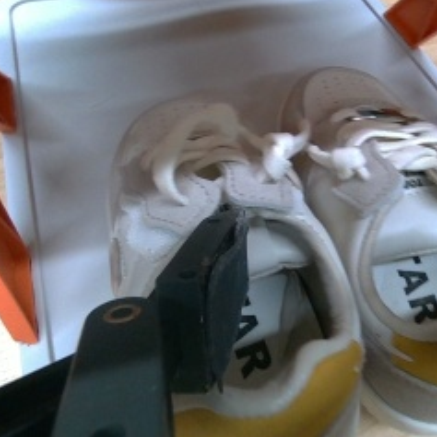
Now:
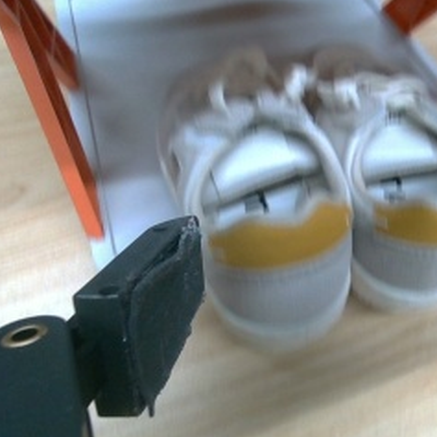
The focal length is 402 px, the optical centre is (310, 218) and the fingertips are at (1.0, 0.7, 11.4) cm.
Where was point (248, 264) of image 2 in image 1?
out of view
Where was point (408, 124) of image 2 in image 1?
[430, 187]
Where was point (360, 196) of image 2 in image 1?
[371, 309]
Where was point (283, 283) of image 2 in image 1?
out of view
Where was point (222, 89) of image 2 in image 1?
[174, 168]
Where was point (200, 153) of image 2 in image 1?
[146, 260]
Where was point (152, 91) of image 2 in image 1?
[107, 129]
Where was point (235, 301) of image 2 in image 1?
out of view
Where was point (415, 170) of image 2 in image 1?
out of view
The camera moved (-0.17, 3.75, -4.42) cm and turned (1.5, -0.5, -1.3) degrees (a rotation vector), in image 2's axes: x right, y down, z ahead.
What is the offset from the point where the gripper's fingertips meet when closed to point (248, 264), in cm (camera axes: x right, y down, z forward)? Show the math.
Same point in image 1: out of view, so can't triangulate
Estimated depth ~ 12.1 cm
Right of the camera = (x - centre x) * depth / focal length = (248 - 310) * 12.1 / 402 = -1.9 cm
Down from the camera = (y - centre y) * depth / focal length = (264 - 218) * 12.1 / 402 = 1.4 cm
From the fingertips = (right, down, depth) - fingertips = (-1.9, 1.4, 12.1) - (1.0, 0.7, 11.4) = (-2.9, 0.7, 0.7) cm
Between the fingers? maybe
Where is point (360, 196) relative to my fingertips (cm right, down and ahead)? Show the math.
Same point in image 1: (371, 309)
Lens distortion: small
Corrected for the turn = (371, 309) rotated by (-1.5, 0.5, 1.3) degrees = (373, 322)
Parallax in y = 322 - 196 = 126 px
Pixels from centre = 322 - 218 = 104 px
Depth = (focal length * move down - pixels from centre * move ahead) / parallax = (402 * 3.75 - 104 * (-4.42)) / 126 = (1507.5 - (-459.68)) / 126 = 1967.18 / 126 = 15.6 cm
Right of the camera = (x - centre x) * depth / focal length = (360 - 310) * 15.6 / 402 = 1.9 cm
Down from the camera = (y - centre y) * depth / focal length = (196 - 218) * 15.6 / 402 = -0.9 cm
From the fingertips = (right, down, depth) - fingertips = (1.9, -0.9, 15.6) - (1.0, 0.7, 11.4) = (0.9, -1.6, 4.2) cm
Between the fingers? no
